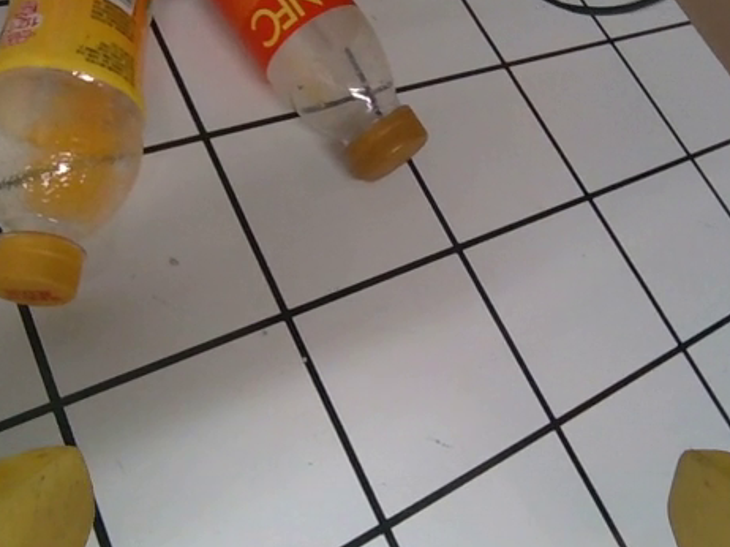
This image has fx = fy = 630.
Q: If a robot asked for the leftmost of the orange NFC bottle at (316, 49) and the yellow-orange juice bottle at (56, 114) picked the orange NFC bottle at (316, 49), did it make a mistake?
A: yes
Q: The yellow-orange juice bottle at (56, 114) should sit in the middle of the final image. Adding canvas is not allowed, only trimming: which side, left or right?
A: right
